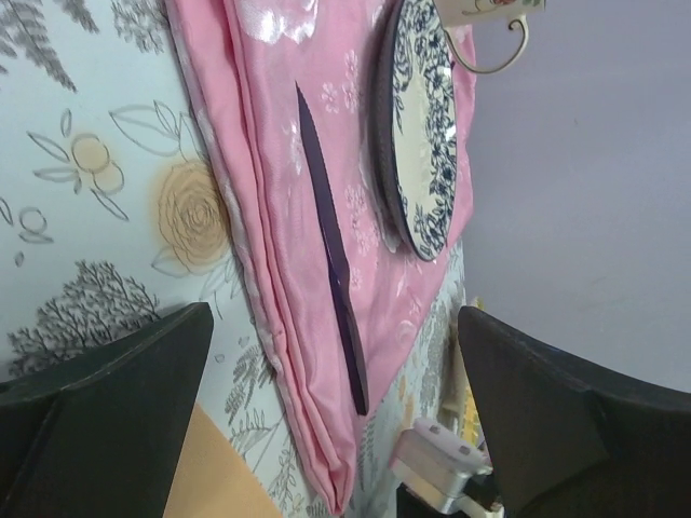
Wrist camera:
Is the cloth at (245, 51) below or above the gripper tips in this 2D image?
above
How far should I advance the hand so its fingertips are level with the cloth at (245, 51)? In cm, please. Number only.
7
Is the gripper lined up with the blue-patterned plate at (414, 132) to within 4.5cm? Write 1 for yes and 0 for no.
0
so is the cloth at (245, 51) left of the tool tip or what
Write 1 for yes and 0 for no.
1
